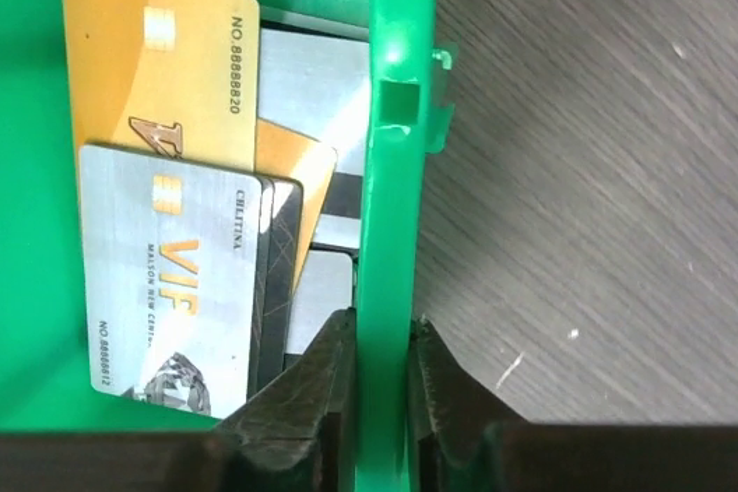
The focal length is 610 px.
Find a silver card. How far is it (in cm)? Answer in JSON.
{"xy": [169, 210], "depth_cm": 17.5}
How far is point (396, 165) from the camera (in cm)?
10.7
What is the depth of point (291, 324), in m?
0.185
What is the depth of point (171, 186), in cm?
17.2
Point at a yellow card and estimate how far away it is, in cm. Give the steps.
Position in the image: (161, 39)
Edges: (68, 62), (256, 83)
Apparent span = sqrt((256 - 68)^2 + (83 - 62)^2) = 189 px
True span: about 5.3 cm
Distance from the camera = focal length * true span / apparent span = 610 * 5.3 / 189 = 17.1 cm
